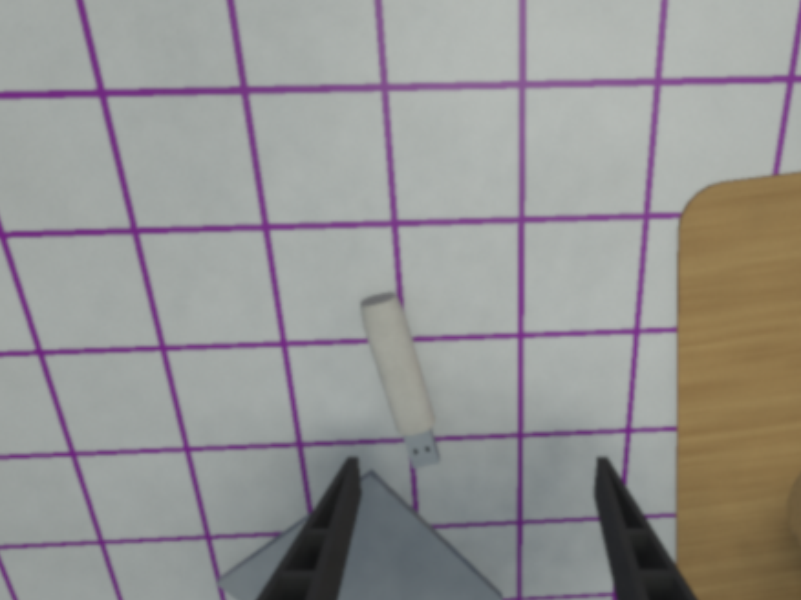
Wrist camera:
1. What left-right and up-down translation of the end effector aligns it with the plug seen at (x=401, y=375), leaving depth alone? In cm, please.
2 cm left; 2 cm up
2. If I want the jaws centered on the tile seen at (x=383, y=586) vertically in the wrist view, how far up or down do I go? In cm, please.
6 cm down
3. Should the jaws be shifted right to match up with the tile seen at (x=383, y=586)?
no
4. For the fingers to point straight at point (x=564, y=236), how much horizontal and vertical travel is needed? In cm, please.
2 cm right; 6 cm up
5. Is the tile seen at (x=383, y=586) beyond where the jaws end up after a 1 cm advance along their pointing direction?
yes
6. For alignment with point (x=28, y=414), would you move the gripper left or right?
left
